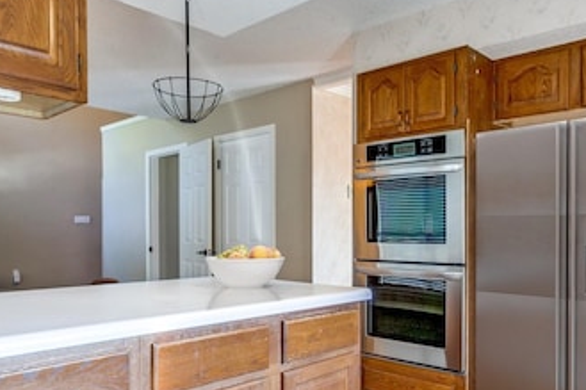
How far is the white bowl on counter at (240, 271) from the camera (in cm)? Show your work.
Opposite edges: (206, 261), (284, 262)
Real size ≈ 31.0 cm
Apparent size = sqrt((284 - 206)^2 + (262 - 261)^2) = 78 px
Focal length ≈ 500 px
Distance from the camera = focal length * real size / apparent size = 500 * 31.0 / 78 = 198.7 cm
